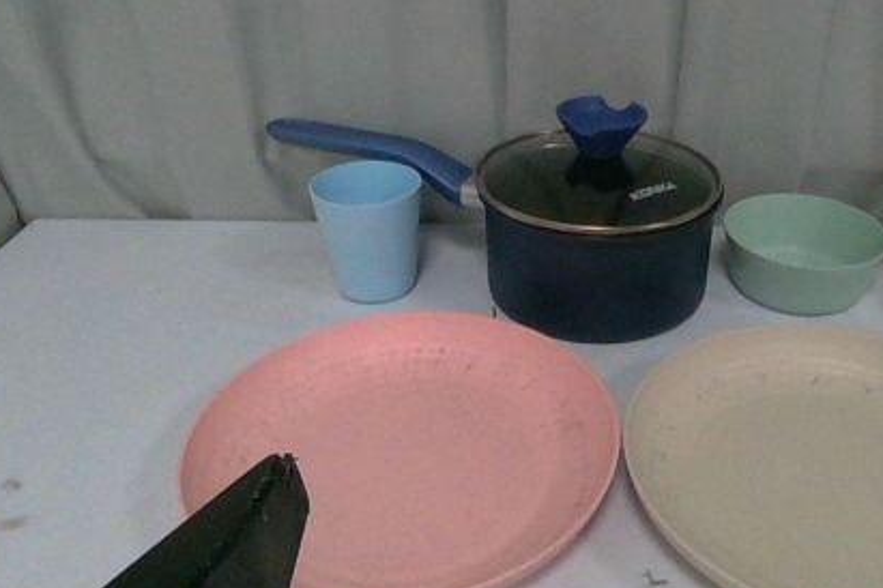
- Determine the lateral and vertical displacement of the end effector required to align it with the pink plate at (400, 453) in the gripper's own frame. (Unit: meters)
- Move the gripper 0.095 meters left and 0.251 meters down.
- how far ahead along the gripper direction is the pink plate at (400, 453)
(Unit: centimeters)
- Around 28.7 centimeters to go.
